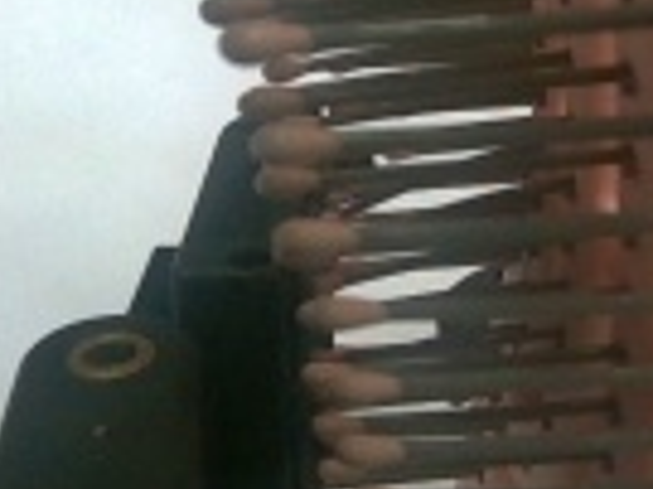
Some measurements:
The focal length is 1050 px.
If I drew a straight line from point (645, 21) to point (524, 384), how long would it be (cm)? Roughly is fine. 3 centimeters
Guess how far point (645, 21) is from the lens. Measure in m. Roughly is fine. 0.06 meters
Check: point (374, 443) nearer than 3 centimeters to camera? No
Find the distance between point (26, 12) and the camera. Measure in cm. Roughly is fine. 35 centimeters
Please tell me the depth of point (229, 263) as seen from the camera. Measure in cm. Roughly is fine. 8 centimeters
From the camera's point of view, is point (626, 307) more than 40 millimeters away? Yes
